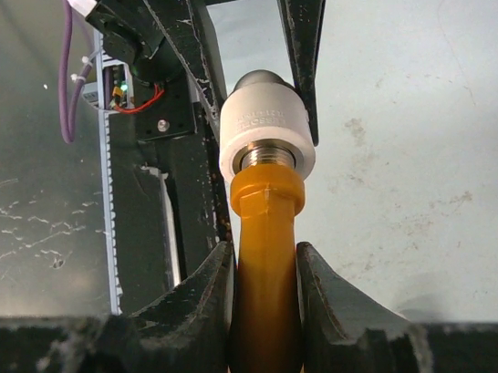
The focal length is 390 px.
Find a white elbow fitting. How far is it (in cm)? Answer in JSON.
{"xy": [264, 119], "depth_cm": 14.3}
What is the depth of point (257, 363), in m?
0.100
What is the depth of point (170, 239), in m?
0.444
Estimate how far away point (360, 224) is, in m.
0.437
